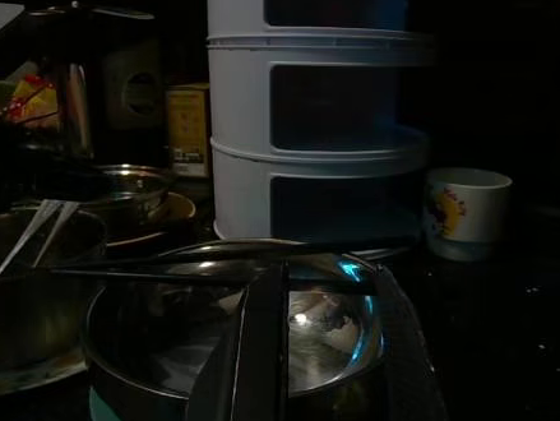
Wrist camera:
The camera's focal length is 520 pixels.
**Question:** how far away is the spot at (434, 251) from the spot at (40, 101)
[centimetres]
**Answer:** Close to 81.3 cm.

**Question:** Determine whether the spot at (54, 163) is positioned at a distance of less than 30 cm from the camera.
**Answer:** no

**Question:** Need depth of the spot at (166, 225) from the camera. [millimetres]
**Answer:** Around 575 mm.

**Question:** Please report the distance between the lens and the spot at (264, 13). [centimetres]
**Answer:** Roughly 44.7 cm from the viewpoint.

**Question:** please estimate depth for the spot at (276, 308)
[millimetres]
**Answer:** Depth: 89 mm.

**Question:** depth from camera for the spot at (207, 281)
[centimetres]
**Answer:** About 31.2 cm.

